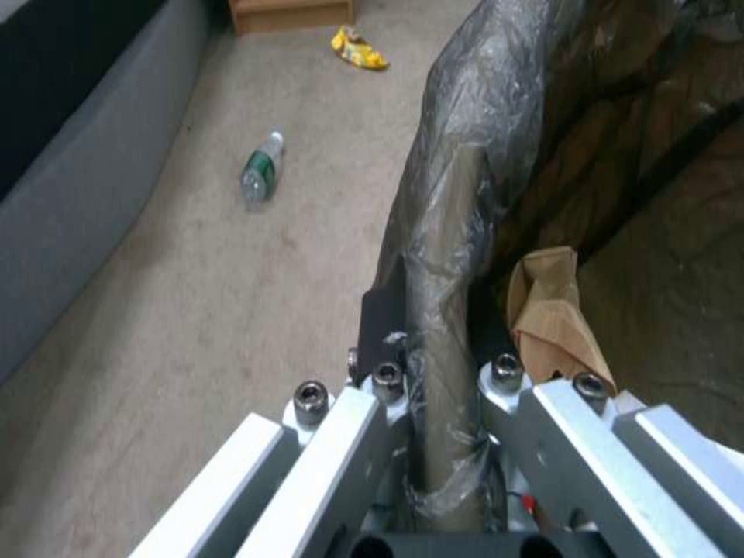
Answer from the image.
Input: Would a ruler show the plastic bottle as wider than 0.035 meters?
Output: Yep
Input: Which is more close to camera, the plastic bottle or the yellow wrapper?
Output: The plastic bottle
